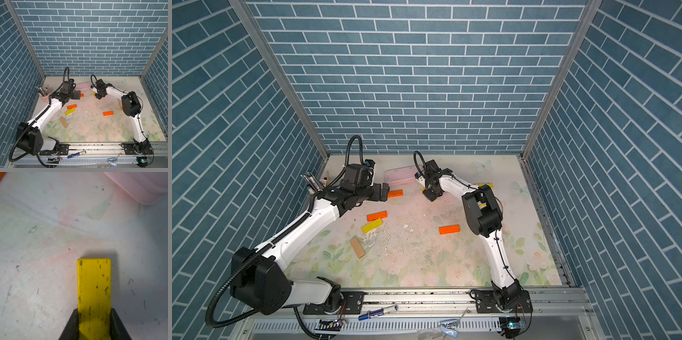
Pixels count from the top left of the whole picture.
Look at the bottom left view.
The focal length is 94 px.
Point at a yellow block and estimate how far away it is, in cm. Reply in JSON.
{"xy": [94, 288], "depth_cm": 8.2}
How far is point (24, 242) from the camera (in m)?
0.091
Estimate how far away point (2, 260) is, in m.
0.090
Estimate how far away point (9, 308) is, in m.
0.093
